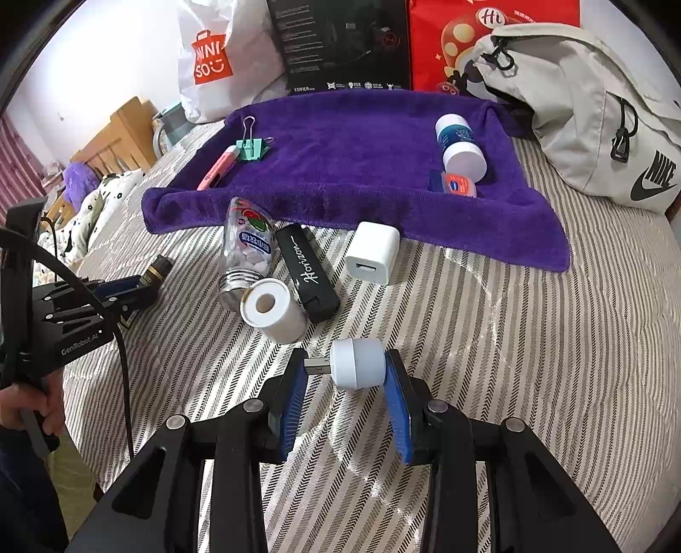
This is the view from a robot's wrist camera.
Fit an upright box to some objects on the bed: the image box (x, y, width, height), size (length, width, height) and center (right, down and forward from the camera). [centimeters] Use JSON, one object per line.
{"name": "white paper roll", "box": [240, 278, 66, 66], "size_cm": [3.2, 2.8, 2.9], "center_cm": [-3.6, 2.2, 14.7]}
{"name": "white USB charger", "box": [345, 222, 55, 63], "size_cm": [3.1, 2.7, 2.4], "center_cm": [2.1, -1.2, 16.1]}

